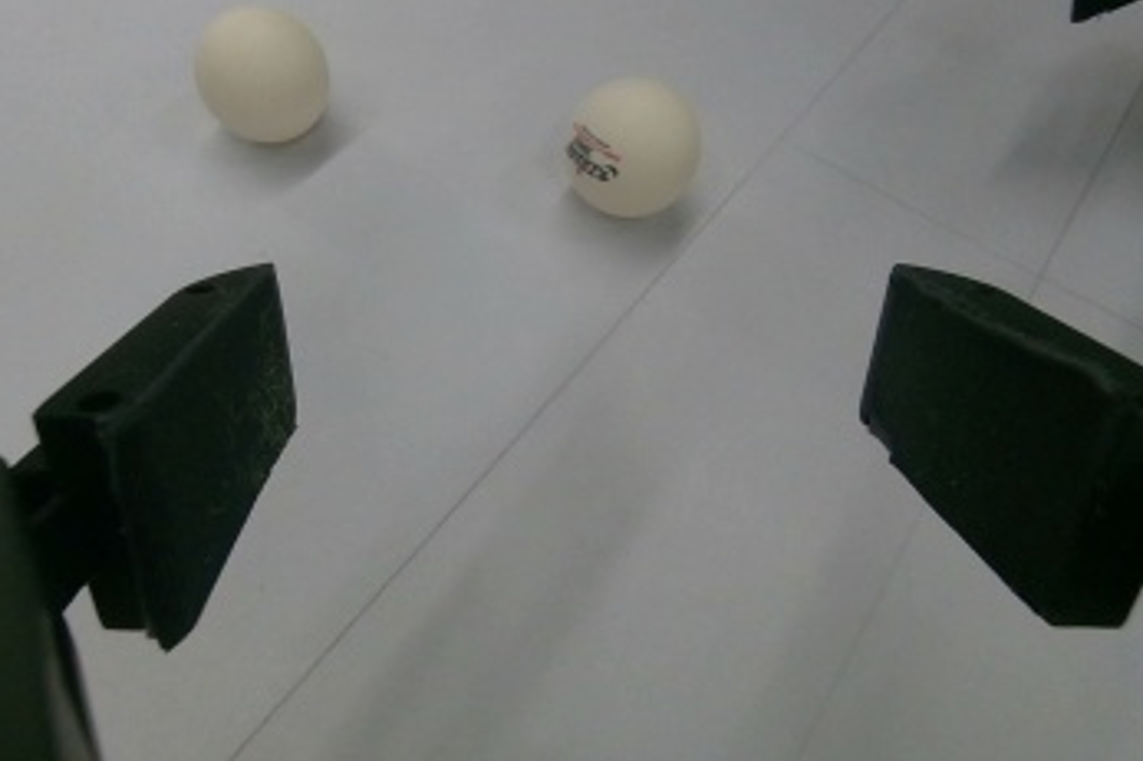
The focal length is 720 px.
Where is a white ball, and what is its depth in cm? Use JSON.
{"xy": [258, 57], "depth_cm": 20.8}
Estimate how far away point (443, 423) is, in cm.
18.5
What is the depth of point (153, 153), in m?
0.230
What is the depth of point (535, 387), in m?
0.192
